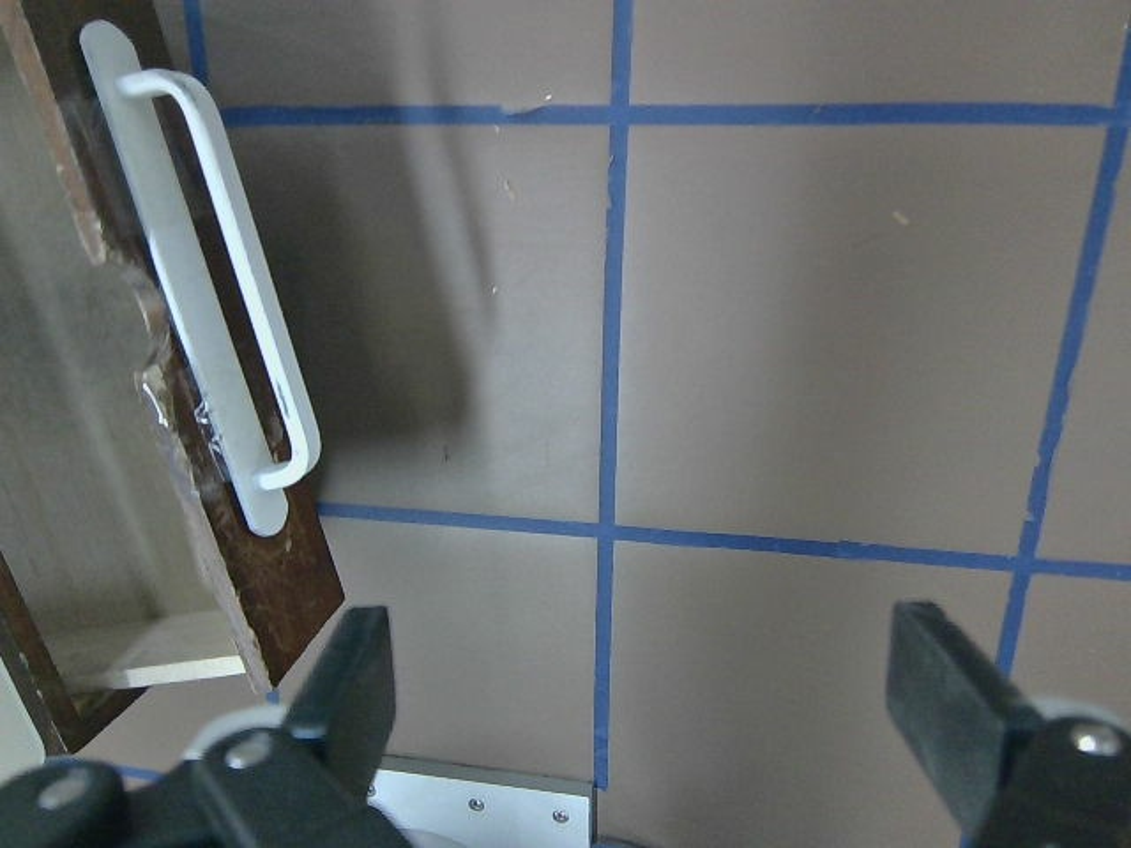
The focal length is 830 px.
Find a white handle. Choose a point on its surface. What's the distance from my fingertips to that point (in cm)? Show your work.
Where the fingertips would meet: pixel (638, 622), depth ≈ 15.9 cm
White handle: pixel (124, 87), depth ≈ 30.8 cm
Forward = object depth - fingertip depth = 30.8 - 15.9 = 14.9 cm
Right of the fingertips ≈ -18.1 cm
Down from the fingertips ≈ -16.3 cm
Distance = sqrt(forward^2 + right^2 + down^2) = sqrt(14.9^2 + (-18.1)^2 + (-16.3)^2) = 28.6 cm
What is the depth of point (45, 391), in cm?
40.1
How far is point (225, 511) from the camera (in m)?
0.340
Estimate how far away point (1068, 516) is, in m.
0.447
